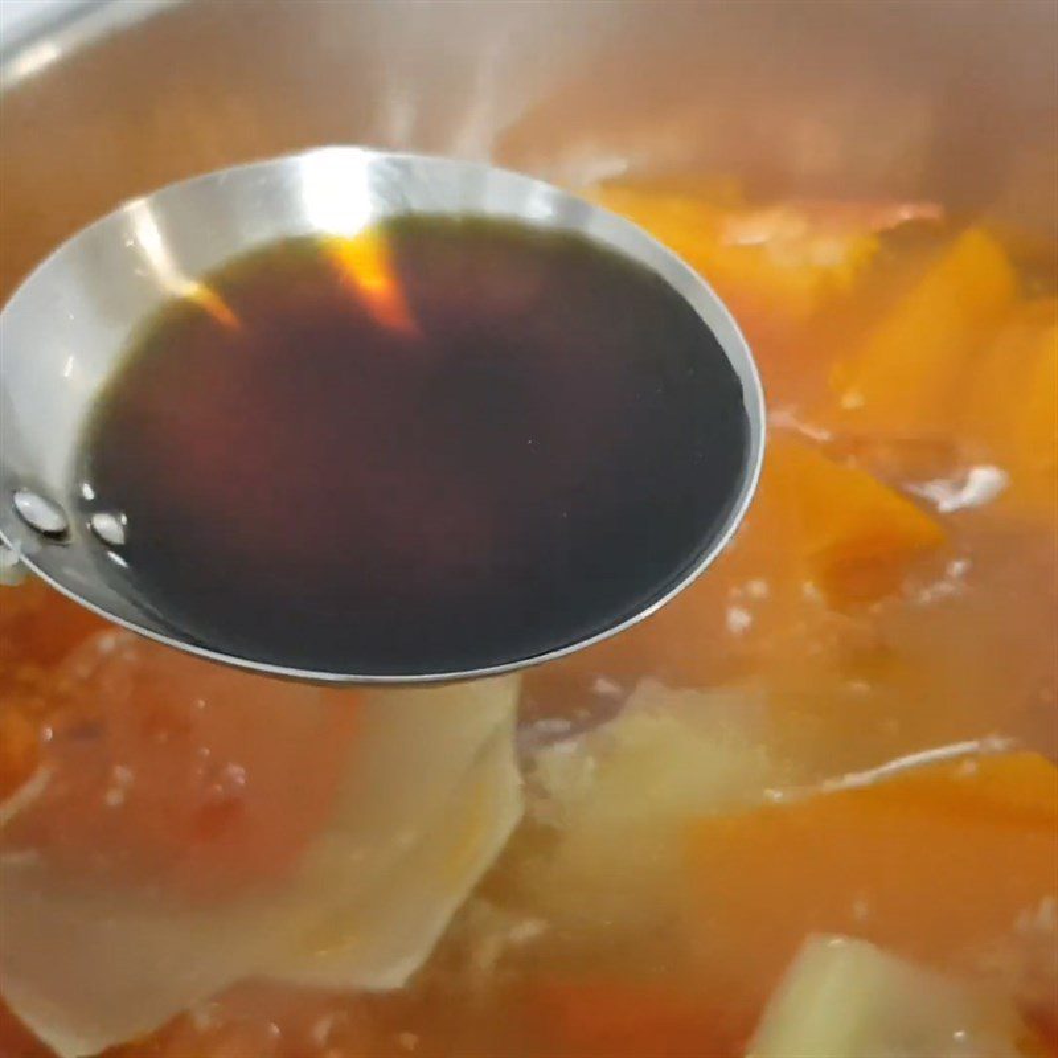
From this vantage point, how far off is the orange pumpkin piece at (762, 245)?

21.9 cm

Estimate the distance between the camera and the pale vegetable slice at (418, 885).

17.3 cm

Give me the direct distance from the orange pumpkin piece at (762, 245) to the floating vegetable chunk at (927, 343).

2.1 cm

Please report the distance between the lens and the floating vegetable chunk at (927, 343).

21.3 cm

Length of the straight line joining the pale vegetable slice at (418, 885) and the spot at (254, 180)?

6.8 cm

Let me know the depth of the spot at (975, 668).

19.1 cm

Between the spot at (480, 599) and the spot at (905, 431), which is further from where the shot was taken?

the spot at (905, 431)

